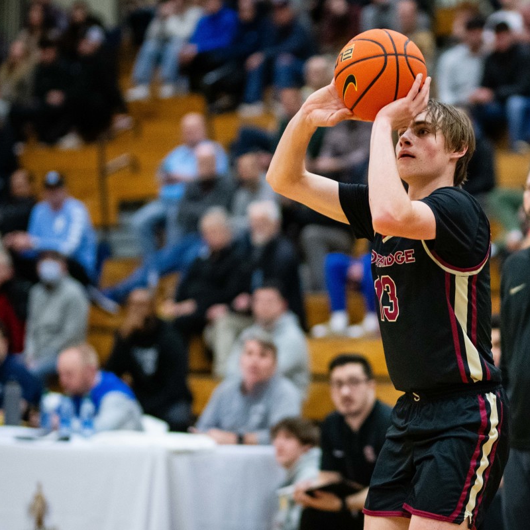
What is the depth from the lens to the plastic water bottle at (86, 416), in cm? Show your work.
Edges: (88, 397), (85, 435)
Actual span across the line of sight ≈ 27.7 cm
Span in pixels = √((88 − 85)² + (435 − 397)²) = 38 px
Focal length ≈ 1790 px
Distance from the camera = focal length × actual span ÷ span in pixels = 1790 × 27.7 ÷ 38 = 1304.8 cm
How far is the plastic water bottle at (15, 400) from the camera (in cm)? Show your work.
Edges: (13, 380), (13, 425)
Actual span across the line of sight ≈ 32.8 cm
Span in pixels = 425 − 380 = 45 px
Distance from the camera = focal length × actual span ÷ span in pixels = 1790 × 32.8 ÷ 45 = 1304.7 cm
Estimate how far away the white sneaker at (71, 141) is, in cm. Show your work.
Edges: (56, 143), (84, 143)
Actual span across the line of sight ≈ 40.5 cm
Span in pixels = 84 − 56 = 28 px
Distance from the camera = focal length × actual span ÷ span in pixels = 1790 × 40.5 ÷ 28 = 2589.1 cm
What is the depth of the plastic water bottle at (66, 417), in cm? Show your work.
Edges: (64, 396), (67, 434)
Actual span across the line of sight ≈ 26.9 cm
Span in pixels = √((67 − 64)² + (434 − 396)²) = 38 px
Distance from the camera = focal length × actual span ÷ span in pixels = 1790 × 26.9 ÷ 38 = 1267.1 cm
